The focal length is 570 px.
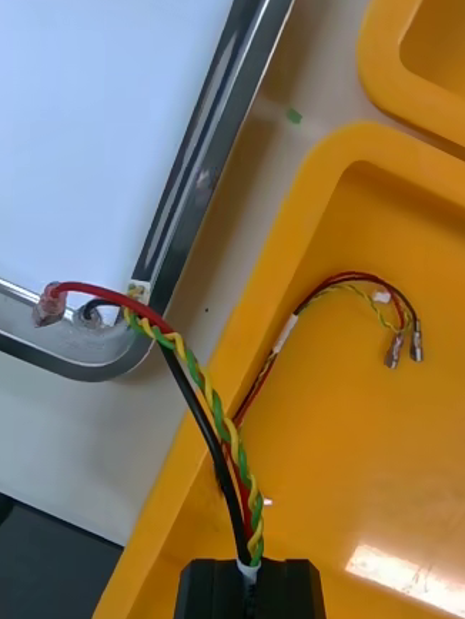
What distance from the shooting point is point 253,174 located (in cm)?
28.6

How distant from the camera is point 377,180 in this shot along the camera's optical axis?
0.273 m

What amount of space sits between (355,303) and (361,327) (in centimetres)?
1.4

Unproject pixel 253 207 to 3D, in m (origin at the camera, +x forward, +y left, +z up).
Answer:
(0.292, -0.011, 0.053)

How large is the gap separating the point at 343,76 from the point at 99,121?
0.400 ft

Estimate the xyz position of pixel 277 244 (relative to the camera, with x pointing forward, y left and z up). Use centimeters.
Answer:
(22.7, -1.8, 2.6)

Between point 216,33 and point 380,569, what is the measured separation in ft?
1.049

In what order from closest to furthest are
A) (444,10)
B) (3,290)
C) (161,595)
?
(444,10)
(3,290)
(161,595)

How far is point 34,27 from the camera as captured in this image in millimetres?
271

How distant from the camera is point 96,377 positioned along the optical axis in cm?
29.2

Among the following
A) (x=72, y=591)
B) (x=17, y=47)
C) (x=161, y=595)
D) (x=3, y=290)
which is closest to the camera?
(x=17, y=47)

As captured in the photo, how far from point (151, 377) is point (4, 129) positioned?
15.3cm

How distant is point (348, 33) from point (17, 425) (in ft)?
0.936

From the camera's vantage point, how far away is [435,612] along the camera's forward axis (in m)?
0.353

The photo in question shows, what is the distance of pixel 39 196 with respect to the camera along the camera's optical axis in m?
0.297

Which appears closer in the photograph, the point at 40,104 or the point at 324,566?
the point at 40,104

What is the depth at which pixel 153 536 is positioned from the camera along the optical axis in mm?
278

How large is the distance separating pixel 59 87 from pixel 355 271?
0.175 m

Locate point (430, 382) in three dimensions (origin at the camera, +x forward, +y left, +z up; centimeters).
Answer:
(30.6, -10.8, -4.0)

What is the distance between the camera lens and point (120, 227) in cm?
29.8

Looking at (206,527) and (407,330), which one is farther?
(206,527)

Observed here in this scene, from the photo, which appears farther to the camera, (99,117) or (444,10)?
(99,117)

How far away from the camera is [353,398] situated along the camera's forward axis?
31.3 cm
